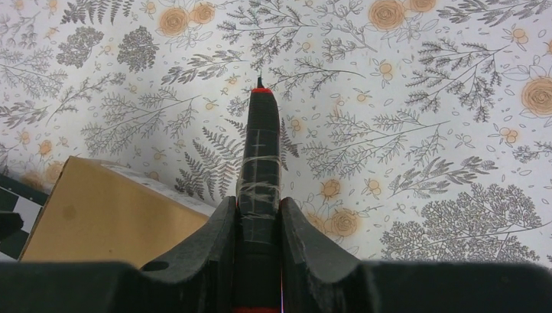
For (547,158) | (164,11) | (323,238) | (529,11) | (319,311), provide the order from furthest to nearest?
(164,11) → (529,11) → (547,158) → (323,238) → (319,311)

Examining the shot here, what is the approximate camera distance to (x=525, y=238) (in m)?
0.332

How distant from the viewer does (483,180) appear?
345 millimetres

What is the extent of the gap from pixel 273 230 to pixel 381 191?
0.261m

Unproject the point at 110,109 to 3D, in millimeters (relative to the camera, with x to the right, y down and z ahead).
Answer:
(-215, -61, 419)

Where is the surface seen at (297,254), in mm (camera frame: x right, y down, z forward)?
(5, 25, 84)

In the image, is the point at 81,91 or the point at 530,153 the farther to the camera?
the point at 81,91

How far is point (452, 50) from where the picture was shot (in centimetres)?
37.0

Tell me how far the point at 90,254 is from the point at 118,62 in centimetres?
26.3

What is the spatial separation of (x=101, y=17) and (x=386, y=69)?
38.0 centimetres

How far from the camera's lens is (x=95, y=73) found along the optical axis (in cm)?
43.1

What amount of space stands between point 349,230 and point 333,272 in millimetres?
300

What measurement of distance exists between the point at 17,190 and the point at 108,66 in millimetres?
194

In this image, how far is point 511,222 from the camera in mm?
335

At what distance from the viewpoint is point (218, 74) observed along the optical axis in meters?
0.405

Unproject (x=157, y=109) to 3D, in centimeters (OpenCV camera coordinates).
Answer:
(-14.9, -5.9, 41.0)

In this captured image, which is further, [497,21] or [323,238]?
[497,21]

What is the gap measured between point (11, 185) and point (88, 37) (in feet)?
0.717

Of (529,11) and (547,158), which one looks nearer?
(547,158)

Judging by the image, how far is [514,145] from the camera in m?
0.346

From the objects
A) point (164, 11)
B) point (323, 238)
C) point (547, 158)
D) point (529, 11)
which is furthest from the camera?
point (164, 11)

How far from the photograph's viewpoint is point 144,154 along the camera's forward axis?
403 mm

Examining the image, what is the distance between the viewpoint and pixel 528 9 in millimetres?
365
